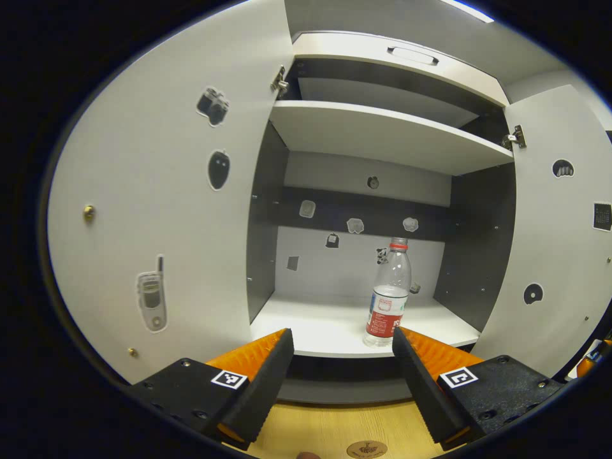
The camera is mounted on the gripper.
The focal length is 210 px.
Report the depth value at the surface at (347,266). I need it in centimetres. 55.9 cm
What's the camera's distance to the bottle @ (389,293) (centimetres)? 28.1 cm
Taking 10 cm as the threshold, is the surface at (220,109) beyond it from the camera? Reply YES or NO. YES
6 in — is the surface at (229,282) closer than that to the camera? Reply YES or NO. NO
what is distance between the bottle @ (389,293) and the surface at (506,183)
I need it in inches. 14.5 in
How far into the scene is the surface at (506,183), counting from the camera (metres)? 0.261 m
